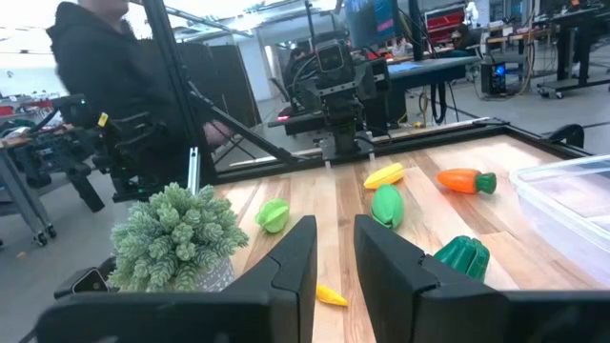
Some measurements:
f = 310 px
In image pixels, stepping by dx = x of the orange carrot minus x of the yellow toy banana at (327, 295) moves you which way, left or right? right
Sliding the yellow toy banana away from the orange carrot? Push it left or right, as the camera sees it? left
